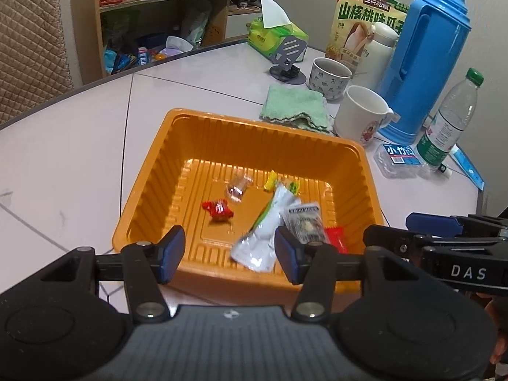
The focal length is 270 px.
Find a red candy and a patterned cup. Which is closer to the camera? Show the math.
Red candy: at (218, 209), depth ≈ 30.9 cm
Patterned cup: at (329, 74), depth ≈ 49.2 cm
Compare the depths: 30.9 < 49.2
Closer to the camera: red candy
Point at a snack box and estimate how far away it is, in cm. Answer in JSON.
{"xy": [366, 18], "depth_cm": 52.0}
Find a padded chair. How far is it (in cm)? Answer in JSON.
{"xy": [11, 51], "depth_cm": 68.2}
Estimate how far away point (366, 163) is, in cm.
32.9
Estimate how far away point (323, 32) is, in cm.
113.2
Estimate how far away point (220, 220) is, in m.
0.322
